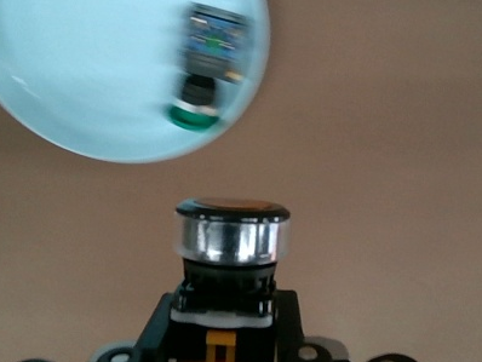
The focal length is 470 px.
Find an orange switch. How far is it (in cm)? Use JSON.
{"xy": [233, 235], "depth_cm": 13.1}
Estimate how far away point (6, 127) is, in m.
0.335
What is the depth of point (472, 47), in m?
0.341
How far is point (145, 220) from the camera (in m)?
0.386
